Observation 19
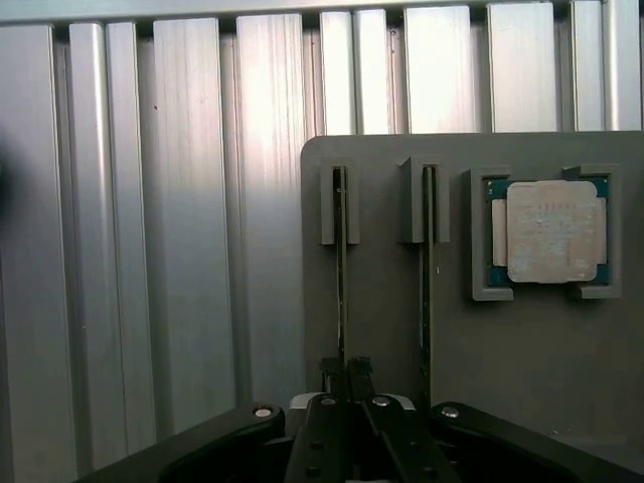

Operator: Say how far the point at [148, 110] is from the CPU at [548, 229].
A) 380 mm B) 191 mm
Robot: B)
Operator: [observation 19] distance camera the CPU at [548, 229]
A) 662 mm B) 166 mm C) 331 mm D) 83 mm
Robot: B)
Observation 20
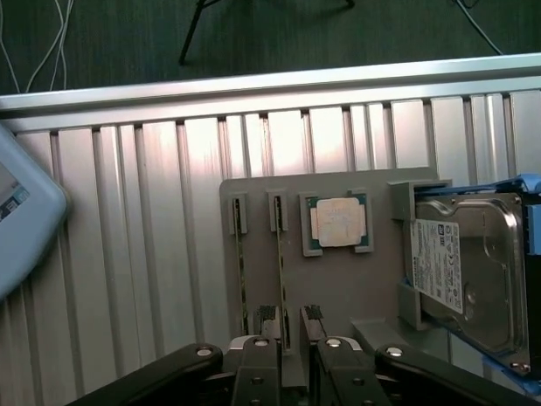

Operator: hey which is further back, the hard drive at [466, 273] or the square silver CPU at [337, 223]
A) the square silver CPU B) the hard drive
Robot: A)
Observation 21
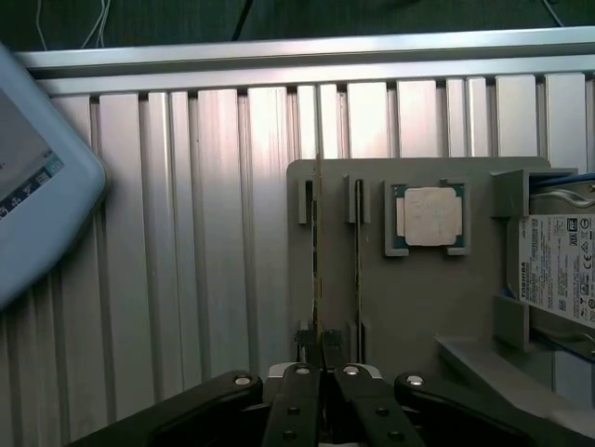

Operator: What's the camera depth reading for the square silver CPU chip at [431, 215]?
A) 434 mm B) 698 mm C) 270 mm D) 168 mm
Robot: C)
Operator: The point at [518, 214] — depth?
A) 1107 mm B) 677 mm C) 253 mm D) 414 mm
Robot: C)
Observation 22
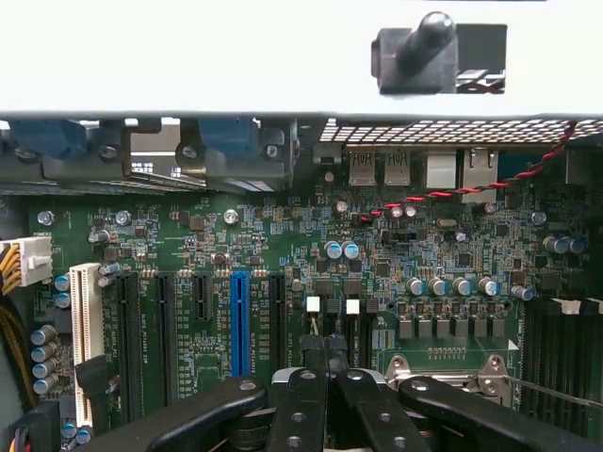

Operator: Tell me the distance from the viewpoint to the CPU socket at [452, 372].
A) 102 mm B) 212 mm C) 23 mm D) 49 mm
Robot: B)
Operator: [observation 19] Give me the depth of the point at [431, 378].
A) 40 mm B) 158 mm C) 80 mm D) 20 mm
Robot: B)
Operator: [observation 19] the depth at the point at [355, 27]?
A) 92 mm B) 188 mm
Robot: B)
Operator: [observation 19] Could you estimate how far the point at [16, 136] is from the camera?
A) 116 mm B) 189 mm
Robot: B)
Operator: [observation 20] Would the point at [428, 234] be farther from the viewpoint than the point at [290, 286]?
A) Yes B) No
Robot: B)
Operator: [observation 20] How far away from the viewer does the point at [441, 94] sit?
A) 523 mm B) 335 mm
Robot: B)
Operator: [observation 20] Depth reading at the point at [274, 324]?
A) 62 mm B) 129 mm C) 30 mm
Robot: B)
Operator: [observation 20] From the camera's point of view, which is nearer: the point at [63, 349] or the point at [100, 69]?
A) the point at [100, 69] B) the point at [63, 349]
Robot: B)
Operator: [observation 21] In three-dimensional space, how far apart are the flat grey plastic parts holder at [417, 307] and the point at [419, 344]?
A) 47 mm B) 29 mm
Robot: B)
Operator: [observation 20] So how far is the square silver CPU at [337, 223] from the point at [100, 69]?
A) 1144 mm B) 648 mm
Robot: A)
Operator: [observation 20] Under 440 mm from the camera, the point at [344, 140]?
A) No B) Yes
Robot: B)
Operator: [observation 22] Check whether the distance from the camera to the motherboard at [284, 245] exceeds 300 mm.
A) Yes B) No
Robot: B)
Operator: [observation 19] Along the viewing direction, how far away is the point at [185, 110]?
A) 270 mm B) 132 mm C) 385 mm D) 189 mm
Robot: D)
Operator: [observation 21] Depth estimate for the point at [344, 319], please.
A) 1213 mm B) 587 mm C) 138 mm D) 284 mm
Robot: D)
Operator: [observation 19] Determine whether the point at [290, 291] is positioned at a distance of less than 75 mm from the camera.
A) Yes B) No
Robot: B)
